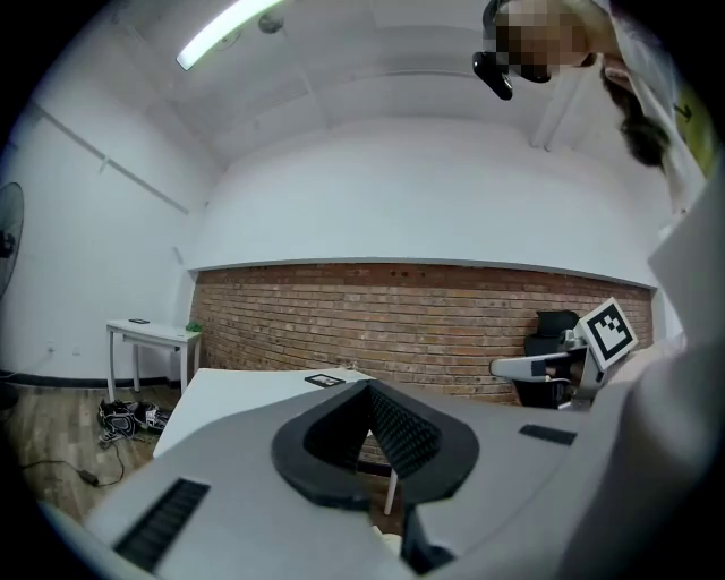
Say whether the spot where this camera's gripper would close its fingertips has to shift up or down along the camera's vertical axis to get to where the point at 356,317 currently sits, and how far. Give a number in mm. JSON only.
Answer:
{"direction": "down", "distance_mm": 118}

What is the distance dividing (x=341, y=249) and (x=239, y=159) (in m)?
2.473

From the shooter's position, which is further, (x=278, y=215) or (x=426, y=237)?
(x=278, y=215)

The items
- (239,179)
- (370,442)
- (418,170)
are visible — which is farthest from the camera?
(239,179)

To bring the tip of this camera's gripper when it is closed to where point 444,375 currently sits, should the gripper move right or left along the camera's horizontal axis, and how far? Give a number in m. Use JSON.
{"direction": "right", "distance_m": 0.467}

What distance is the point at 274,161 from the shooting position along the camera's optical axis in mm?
1503

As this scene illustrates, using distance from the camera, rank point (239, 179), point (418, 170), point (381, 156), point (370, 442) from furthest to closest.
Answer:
point (239, 179) > point (381, 156) > point (418, 170) > point (370, 442)

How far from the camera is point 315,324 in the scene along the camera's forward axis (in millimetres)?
1142

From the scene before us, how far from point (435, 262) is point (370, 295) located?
1.484 ft

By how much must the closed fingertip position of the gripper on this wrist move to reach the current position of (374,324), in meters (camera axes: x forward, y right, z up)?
(0.946, 0.056, -0.156)

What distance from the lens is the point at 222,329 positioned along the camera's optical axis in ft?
4.388

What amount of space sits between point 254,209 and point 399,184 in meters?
1.331

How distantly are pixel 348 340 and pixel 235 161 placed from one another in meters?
2.995

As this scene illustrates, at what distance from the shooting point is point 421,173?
3.496ft

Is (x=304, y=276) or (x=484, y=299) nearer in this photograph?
(x=484, y=299)

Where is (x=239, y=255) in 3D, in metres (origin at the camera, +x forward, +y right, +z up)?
(1.284, -1.091, 0.315)

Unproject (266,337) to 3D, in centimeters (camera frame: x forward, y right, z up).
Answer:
(120.7, -76.3, -35.9)

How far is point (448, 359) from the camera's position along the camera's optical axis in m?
0.912

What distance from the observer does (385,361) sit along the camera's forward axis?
0.988 m

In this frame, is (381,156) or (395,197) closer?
(395,197)

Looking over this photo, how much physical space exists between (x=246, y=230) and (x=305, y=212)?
64.0 centimetres

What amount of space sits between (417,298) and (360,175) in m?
1.025

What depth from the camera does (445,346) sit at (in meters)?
0.933

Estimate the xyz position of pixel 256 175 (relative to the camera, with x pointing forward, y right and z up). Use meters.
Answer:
(1.525, -1.222, 1.324)

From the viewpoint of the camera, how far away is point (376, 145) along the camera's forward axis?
4.014ft

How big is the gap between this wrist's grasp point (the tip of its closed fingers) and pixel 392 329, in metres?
0.948

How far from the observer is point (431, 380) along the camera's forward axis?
905mm
